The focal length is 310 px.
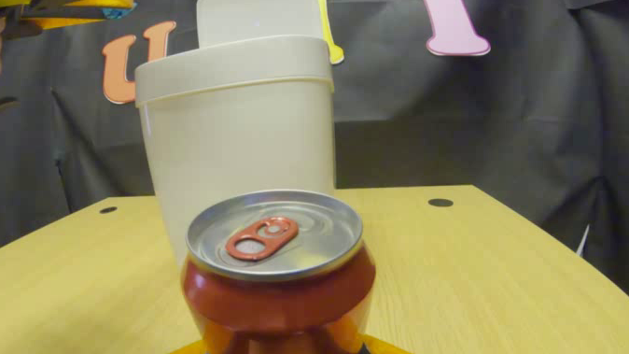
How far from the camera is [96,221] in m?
0.601

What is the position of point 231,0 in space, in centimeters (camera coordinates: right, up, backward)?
(-12.3, 32.8, -38.8)

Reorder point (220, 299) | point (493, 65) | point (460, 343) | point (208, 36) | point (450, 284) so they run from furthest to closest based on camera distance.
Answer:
point (493, 65) > point (208, 36) > point (450, 284) > point (460, 343) > point (220, 299)

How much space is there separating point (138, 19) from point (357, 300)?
114.1 centimetres

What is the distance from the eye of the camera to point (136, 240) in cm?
48.3

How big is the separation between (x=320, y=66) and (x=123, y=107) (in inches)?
33.46

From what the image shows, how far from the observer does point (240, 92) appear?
0.818 ft

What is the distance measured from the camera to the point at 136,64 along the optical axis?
2.585 ft

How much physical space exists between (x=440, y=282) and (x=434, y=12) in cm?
69.5

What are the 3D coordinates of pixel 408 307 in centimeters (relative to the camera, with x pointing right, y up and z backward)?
(10.1, -15.1, -27.3)

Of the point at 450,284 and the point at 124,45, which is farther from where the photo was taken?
the point at 124,45

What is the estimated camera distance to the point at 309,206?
0.344 ft

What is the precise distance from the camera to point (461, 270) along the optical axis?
13.02 inches

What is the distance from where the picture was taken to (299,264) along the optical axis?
0.246 feet

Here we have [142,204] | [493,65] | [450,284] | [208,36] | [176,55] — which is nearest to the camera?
[176,55]

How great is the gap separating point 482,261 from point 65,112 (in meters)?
1.347

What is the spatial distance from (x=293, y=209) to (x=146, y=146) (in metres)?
0.248

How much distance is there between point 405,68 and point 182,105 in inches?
22.54

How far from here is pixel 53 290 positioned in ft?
0.947

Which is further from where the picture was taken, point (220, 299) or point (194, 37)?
point (194, 37)

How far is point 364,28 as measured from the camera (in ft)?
2.166

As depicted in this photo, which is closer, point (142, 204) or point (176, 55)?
point (176, 55)

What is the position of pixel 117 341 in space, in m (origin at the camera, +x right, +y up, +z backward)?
(-0.205, -0.189, -0.213)
